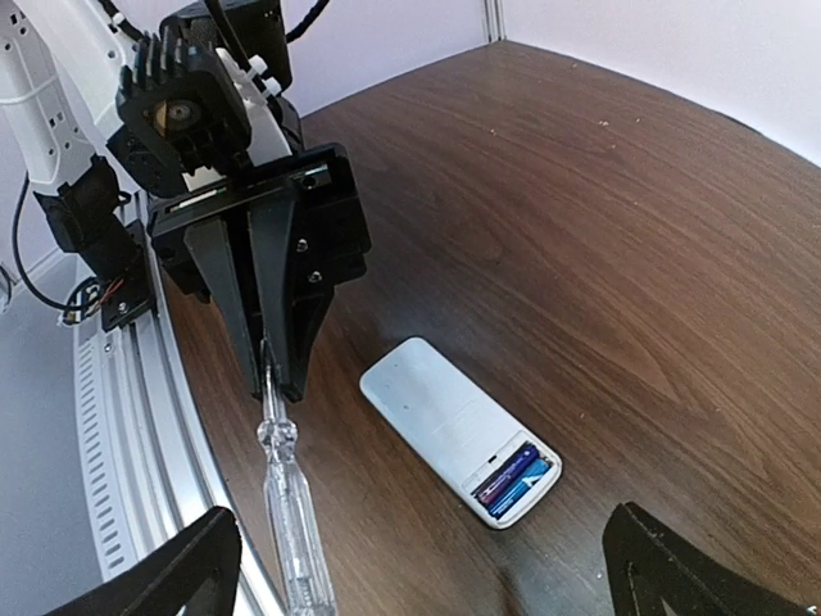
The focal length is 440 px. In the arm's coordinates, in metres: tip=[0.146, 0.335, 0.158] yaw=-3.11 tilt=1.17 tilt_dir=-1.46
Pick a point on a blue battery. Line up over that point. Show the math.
Blue battery: at (540, 467)
Going straight down, the gripper lands at: (473, 590)
Gap right in the image: about 0.043 m
Gap up in the image: about 0.063 m
Image right, in the arm's axes = (cos(yaw), sin(yaw)) = (cos(-3.11), sin(-3.11)) = (-1.000, -0.032)
Image up, in the arm's axes = (-sin(yaw), cos(yaw)) = (0.032, -1.000)
Move = gap right * image right + gap up * image up = 0.043 * (-1.000, -0.032) + 0.063 * (0.032, -1.000) = (-0.041, -0.064) m
Target = tip + move = (0.146, 0.335) + (-0.041, -0.064) = (0.105, 0.271) m
Length of the move = sqrt((-0.041)^2 + (-0.064)^2) = 0.076 m
Lined up before the move (within 0.02 m)? 0.076 >= 0.02, so no
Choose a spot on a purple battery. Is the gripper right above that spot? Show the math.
Purple battery: at (494, 487)
Going straight down, the gripper lands at: (473, 590)
Gap right in the image: about 0.016 m
Gap up in the image: about 0.055 m
Image right, in the arm's axes = (cos(yaw), sin(yaw)) = (cos(-3.11), sin(-3.11)) = (-1.000, -0.032)
Image up, in the arm's axes = (-sin(yaw), cos(yaw)) = (0.032, -1.000)
Move = gap right * image right + gap up * image up = 0.016 * (-1.000, -0.032) + 0.055 * (0.032, -1.000) = (-0.014, -0.056) m
Target = tip + move = (0.146, 0.335) + (-0.014, -0.056) = (0.132, 0.279) m
Length of the move = sqrt((-0.014)^2 + (-0.056)^2) = 0.058 m
Lined up (within 0.02 m)? 0.058 >= 0.02, so no
